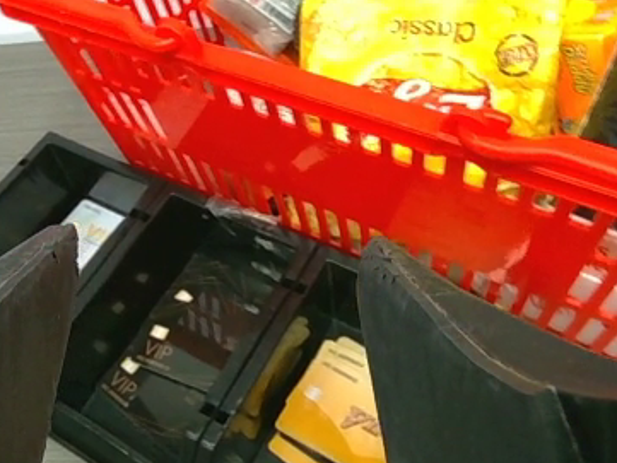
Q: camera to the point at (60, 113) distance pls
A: 0.626 metres
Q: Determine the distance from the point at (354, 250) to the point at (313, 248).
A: 0.026 metres
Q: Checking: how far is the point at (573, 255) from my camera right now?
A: 0.313 metres
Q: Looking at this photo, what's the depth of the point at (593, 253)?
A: 0.304 metres
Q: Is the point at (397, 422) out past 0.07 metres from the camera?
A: yes
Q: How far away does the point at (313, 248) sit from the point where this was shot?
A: 0.427 metres
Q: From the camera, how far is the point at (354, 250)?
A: 0.431 metres
